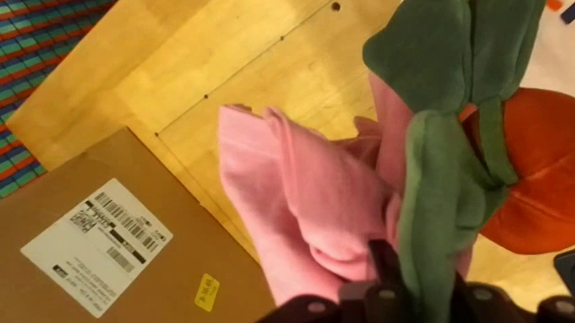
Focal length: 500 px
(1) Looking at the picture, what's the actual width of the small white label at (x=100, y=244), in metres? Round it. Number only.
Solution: 0.10
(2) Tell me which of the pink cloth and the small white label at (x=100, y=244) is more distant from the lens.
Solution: small white label
